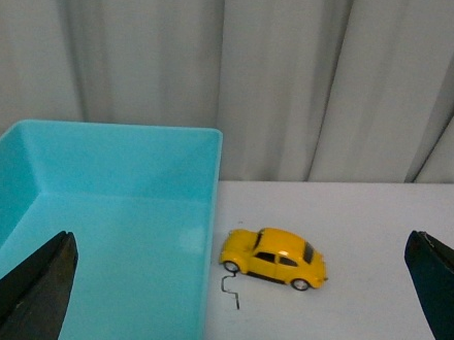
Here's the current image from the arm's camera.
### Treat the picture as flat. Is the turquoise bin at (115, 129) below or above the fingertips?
above

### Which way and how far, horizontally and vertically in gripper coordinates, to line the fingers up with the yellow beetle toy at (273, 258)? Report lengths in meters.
0.065 m to the right / 0.223 m down

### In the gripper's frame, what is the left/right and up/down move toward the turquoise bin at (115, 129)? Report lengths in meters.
0.102 m to the left / 0.146 m down

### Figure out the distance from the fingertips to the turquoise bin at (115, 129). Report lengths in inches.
~15.0 in

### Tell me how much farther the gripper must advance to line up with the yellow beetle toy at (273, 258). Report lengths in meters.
~0.215 m

